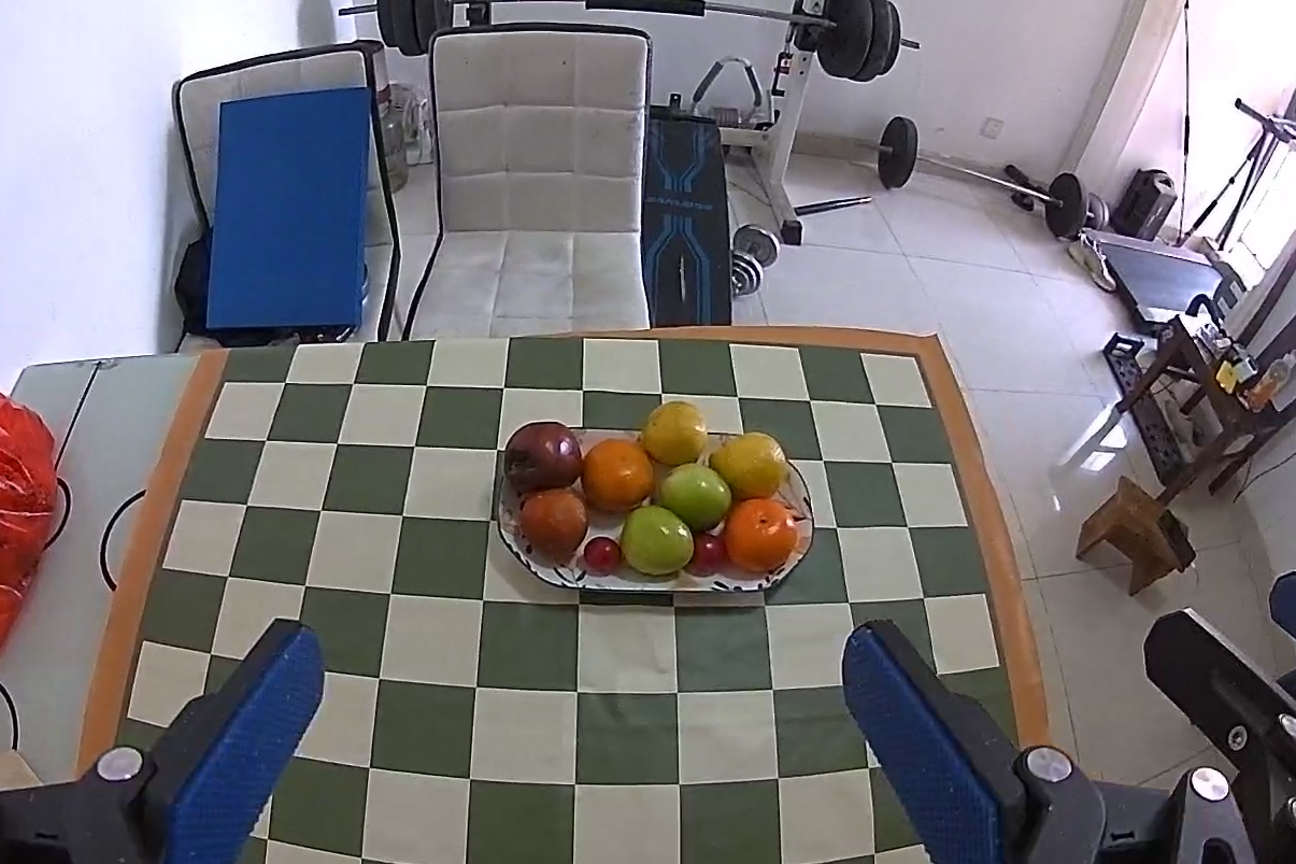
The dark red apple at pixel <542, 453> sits 53.2 cm from the camera.
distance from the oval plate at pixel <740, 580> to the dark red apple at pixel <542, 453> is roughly 19.5 cm
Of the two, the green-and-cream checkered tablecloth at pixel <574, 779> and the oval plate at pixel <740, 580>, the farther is the oval plate.
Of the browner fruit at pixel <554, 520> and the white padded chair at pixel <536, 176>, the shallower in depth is the browner fruit.
